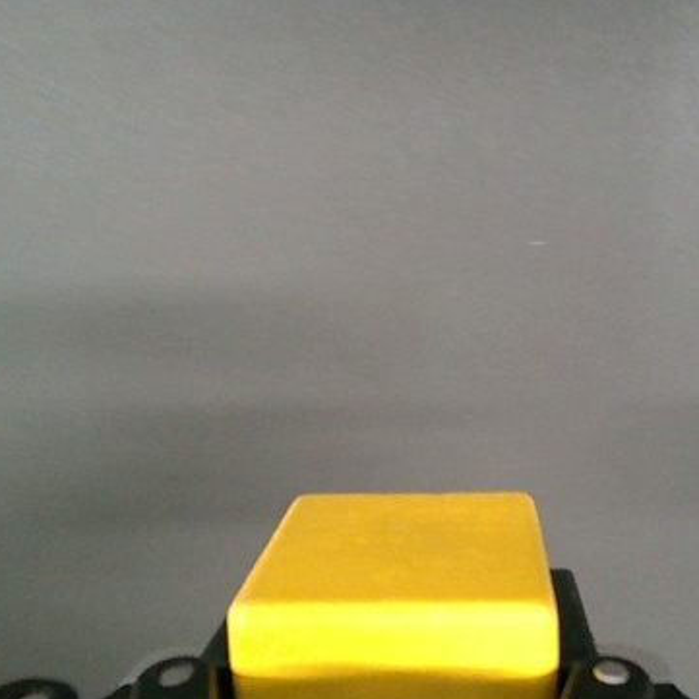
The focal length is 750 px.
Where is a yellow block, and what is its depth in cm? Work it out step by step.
Position in the image: (392, 622)
Edge pixels: (231, 653), (556, 653)
Size in pixels = 556 − 231 = 325 px
Actual size ≈ 4.7 cm
Distance = focal length × actual size ÷ size in pixels = 750 × 4.7 ÷ 325 = 10.8 cm
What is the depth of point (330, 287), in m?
0.340
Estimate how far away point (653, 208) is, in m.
0.330
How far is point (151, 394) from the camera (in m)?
0.354
